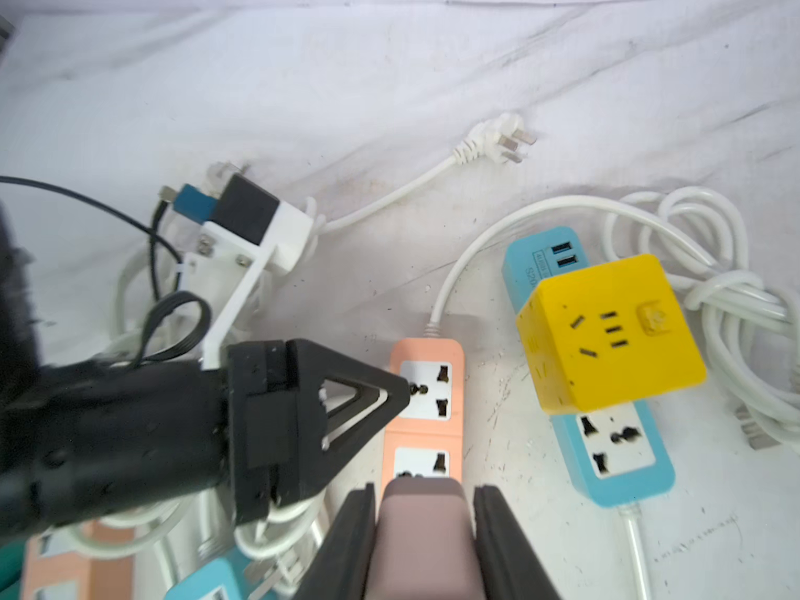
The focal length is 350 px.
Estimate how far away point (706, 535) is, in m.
0.210
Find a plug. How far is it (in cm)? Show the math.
Pixel: (495, 138)
Edge pixels: (465, 138), (535, 138)
Apparent span = 535 - 465 = 70 px
Actual span ≈ 5.5 cm
Distance = focal length × actual span / apparent span = 350 × 5.5 / 70 = 27.5 cm
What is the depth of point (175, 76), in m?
0.379
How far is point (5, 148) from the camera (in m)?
0.389
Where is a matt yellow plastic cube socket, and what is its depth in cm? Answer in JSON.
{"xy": [607, 339], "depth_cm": 16.0}
